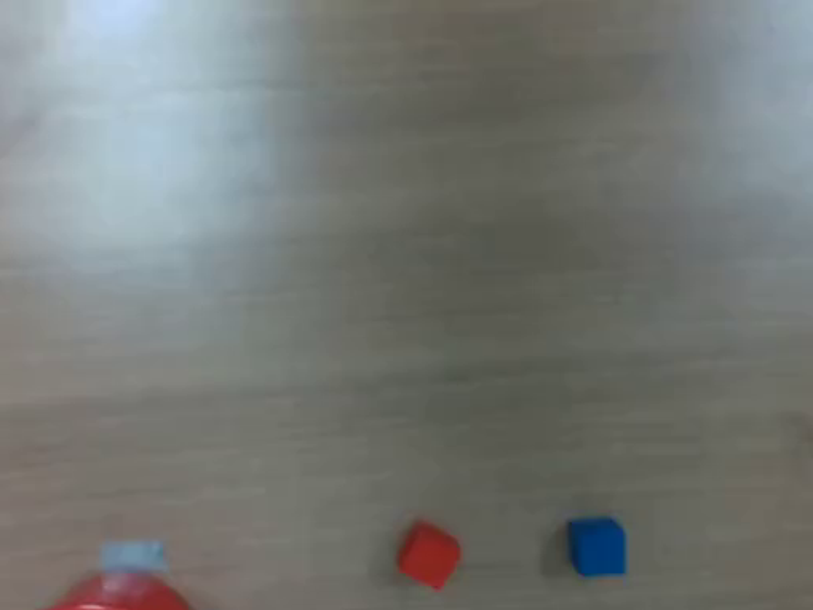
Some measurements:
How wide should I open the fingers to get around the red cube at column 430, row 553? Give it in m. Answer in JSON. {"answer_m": 0.030}
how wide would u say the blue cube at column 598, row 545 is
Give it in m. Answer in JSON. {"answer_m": 0.030}
